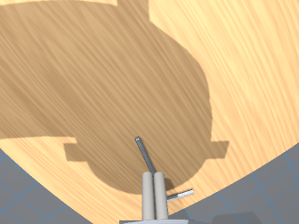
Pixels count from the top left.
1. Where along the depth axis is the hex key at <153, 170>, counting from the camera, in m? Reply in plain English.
The depth of the hex key at <153, 170> is 0.144 m.
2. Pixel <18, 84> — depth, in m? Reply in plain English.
In camera coordinates, pixel <18, 84> has a depth of 0.114 m.
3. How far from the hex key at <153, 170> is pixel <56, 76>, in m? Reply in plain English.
The distance from pixel <56, 76> to the hex key at <153, 170> is 0.080 m.
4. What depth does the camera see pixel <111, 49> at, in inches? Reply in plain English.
From the lens, pixel <111, 49> is about 4.3 in away.
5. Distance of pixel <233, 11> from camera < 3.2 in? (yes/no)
no
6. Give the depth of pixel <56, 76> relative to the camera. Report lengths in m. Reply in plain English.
Along the camera's viewing axis, pixel <56, 76> is 0.114 m out.
